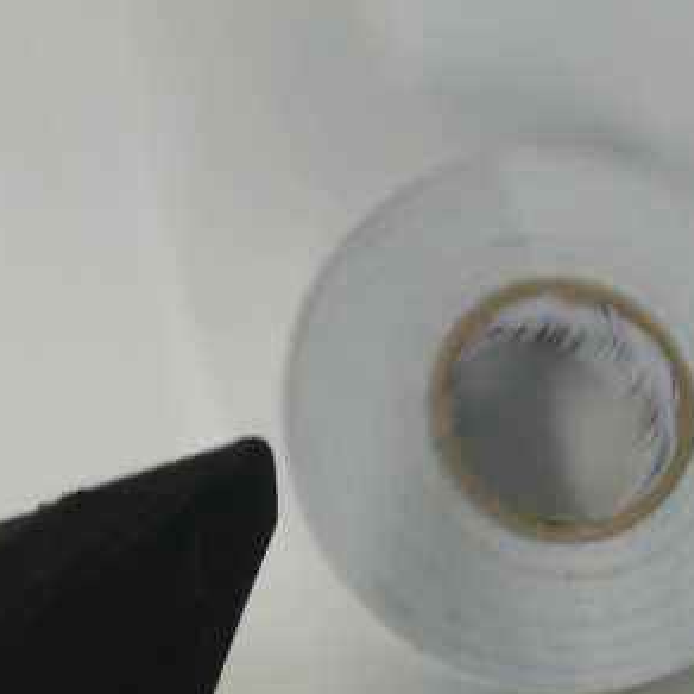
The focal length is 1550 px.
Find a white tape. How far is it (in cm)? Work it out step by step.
Pixel: (374, 402)
Opposite edges: (465, 675), (637, 167)
Size in the image = sqrt((637 - 465)^2 + (675 - 167)^2) = 536 px
Physical size: about 7.5 cm
Depth = focal length * physical size / size in the image = 1550 * 7.5 / 536 = 21.7 cm
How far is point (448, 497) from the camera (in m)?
0.21
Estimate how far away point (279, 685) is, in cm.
21.8
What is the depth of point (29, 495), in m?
0.21
